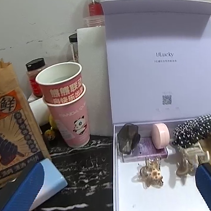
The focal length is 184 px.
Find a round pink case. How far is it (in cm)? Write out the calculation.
Pixel: (160, 136)
Endpoints: (158, 123), (162, 148)
Size in the image = √((162 - 158)² + (148 - 123)²) = 25 px
Physical size ≈ 4.9 cm
Distance from the camera = focal length × physical size / size in the image = 184 × 4.9 / 25 = 36.1 cm
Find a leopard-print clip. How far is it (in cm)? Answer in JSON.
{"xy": [151, 173], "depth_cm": 31.1}
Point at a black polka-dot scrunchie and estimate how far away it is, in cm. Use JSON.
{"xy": [194, 127], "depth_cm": 32.7}
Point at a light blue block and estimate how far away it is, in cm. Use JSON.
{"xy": [50, 185], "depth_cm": 29.9}
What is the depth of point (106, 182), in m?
0.336
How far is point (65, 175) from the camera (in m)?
0.352
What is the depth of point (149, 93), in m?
0.359
